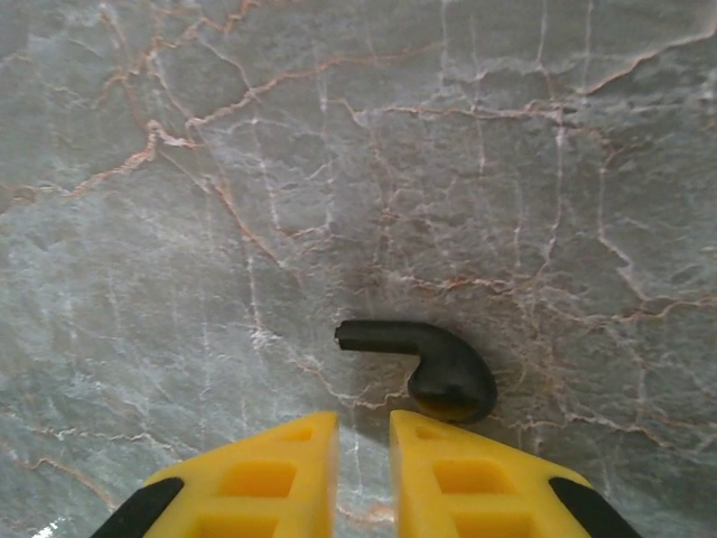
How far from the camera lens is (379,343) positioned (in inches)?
3.36

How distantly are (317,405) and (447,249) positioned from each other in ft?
0.161

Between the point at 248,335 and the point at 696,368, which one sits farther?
the point at 248,335

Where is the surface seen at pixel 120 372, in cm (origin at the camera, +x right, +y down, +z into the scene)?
(-7.3, 3.2, 13.1)

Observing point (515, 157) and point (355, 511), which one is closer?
point (515, 157)

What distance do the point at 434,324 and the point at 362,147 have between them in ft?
0.119

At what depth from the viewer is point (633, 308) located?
7.0 centimetres

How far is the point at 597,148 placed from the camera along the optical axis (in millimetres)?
66

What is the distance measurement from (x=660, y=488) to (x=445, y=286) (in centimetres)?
5.0

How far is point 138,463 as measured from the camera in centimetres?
13.9

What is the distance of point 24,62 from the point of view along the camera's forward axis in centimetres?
11.5

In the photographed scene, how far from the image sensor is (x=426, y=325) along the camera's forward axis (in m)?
0.084

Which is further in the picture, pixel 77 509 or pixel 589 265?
pixel 77 509

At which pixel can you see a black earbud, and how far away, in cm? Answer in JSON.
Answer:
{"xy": [431, 363], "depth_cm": 7.9}

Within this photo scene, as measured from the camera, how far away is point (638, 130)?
6.4cm

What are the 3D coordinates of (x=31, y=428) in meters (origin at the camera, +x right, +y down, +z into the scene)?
(-0.125, 0.062, 0.164)

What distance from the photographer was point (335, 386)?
98mm

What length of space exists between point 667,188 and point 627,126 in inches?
0.43
